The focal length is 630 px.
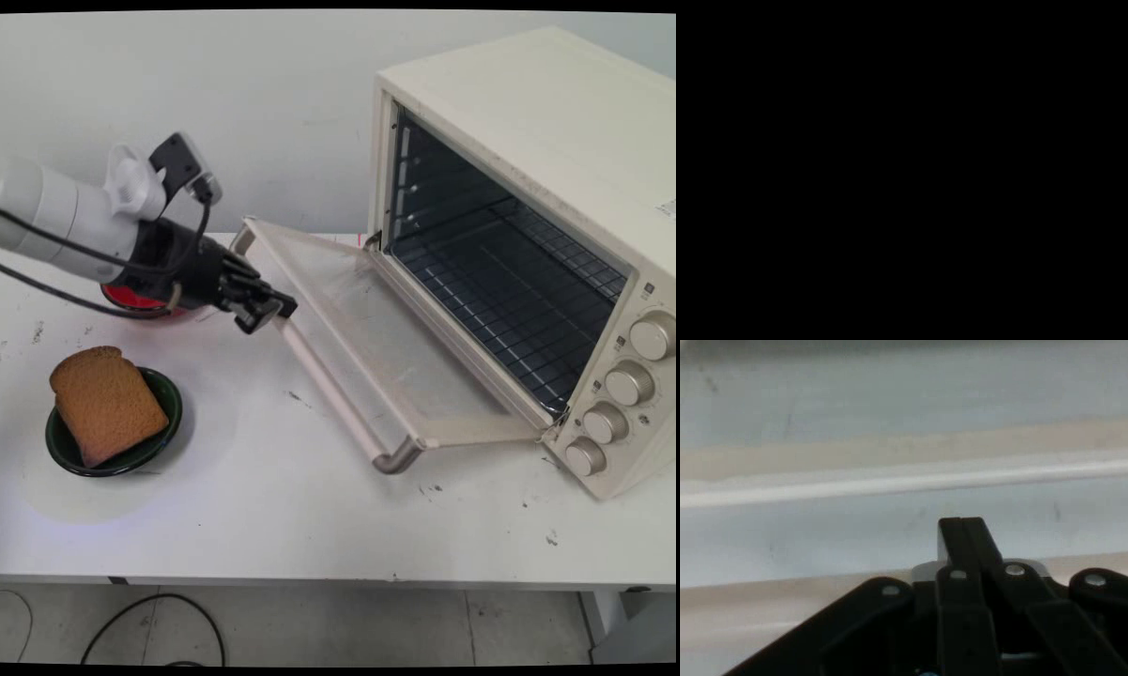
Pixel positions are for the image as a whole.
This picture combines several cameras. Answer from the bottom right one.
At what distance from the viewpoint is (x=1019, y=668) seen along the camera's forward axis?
0.119 meters

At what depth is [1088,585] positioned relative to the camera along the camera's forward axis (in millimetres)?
141

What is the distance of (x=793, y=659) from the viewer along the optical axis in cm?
11.5

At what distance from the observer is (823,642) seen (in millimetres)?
120

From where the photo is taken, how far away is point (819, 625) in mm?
125

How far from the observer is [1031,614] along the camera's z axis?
12.1cm

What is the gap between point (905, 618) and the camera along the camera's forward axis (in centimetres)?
13.6
